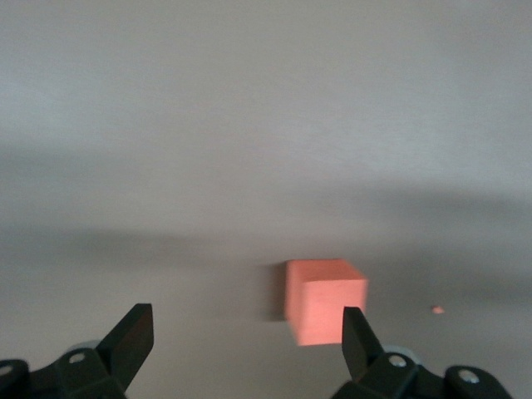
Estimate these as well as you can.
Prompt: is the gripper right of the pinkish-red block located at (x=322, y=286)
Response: no

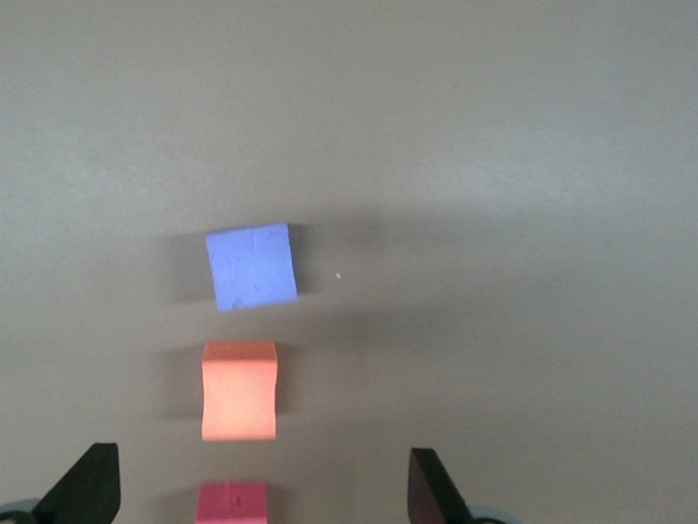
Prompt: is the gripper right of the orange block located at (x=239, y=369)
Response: yes

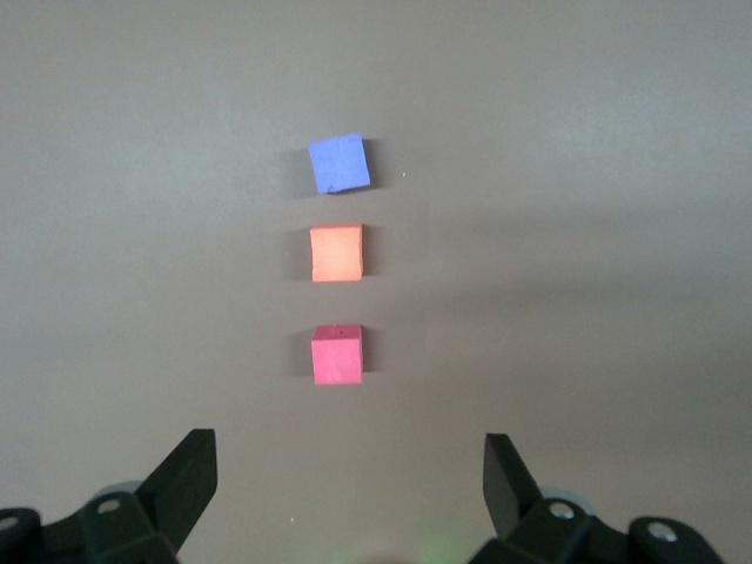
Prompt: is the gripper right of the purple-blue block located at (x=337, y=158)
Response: yes

